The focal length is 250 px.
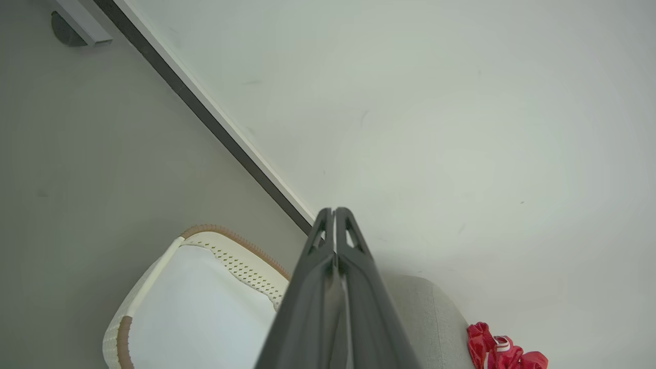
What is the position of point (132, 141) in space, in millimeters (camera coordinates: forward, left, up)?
(502, 404, 111)

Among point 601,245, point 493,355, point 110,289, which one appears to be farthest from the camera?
point 601,245

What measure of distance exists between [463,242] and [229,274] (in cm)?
65.0

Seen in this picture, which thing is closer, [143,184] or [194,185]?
[143,184]

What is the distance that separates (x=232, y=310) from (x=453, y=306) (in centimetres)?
56.8

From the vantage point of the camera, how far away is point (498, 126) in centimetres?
54.3

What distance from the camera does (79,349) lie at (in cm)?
33.1

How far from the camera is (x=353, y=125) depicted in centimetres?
60.2

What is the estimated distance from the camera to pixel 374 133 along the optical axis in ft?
1.981

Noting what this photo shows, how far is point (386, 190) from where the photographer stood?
2.265 feet

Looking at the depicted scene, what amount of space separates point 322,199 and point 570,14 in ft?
2.139

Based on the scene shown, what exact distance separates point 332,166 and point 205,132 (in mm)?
350

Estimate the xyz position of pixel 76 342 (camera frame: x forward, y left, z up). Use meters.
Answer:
(0.331, 0.358, -0.209)

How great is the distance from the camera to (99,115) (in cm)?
46.6

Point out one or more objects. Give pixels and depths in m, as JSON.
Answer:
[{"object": "clothing", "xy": [499, 353], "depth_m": 0.538}, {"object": "seat", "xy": [430, 318], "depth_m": 0.590}, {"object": "basket", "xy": [230, 245], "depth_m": 0.443}]

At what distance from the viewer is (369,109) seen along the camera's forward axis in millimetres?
575

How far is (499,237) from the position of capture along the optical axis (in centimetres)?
70.8

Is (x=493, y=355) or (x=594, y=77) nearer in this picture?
(x=594, y=77)
